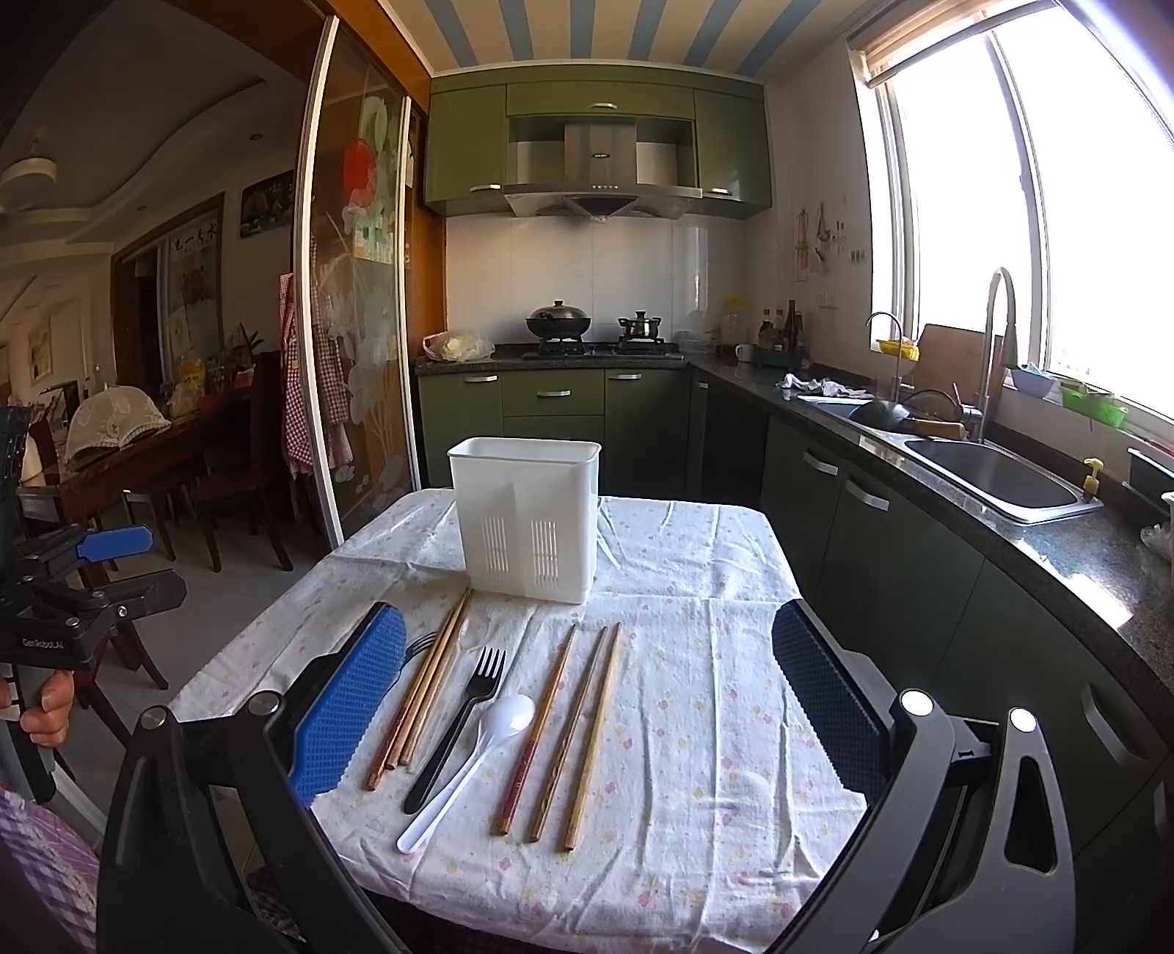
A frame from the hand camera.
What's the actual width across the white slotted utensil holder at pixel [527, 514]? 142 mm
If you measured straight from the white spoon at pixel [473, 764] to the black fork at pixel [459, 722] with a ruler, what would you get? 43 mm
